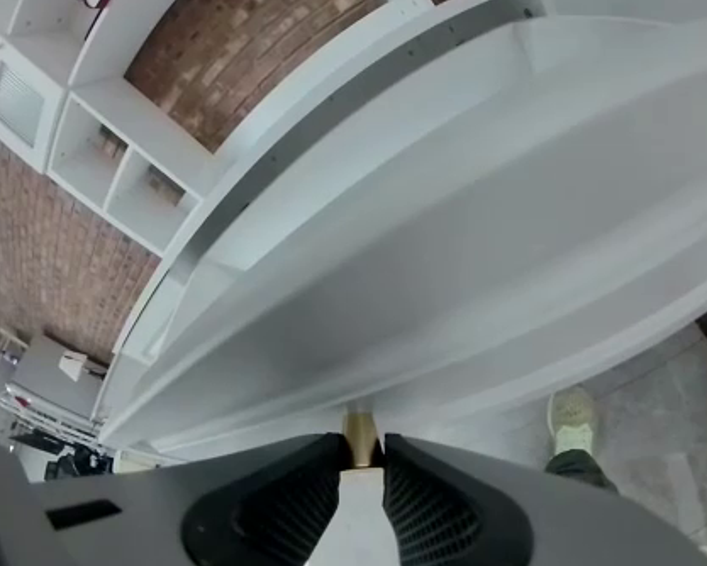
Please tell me the depth of pixel x=439, y=478 as seen from the camera. In m, please.
Answer:
0.06
Does pixel x=285, y=80 or pixel x=156, y=219 sit farther from the camera?
Answer:
pixel x=156, y=219
please estimate depth for pixel x=541, y=504
In m, please.
Answer:
0.04
Need to know the nearer one: pixel x=177, y=119 or pixel x=299, y=465.
Answer:
pixel x=299, y=465
What is the distance between the camera and pixel x=175, y=109? In m, please.
Answer:
0.71
How far is pixel x=156, y=219 located from pixel x=541, y=504? In m, please.
Answer:
1.07
Work out how far pixel x=175, y=109 is from pixel x=285, y=80. In m, please.
Answer:
0.41
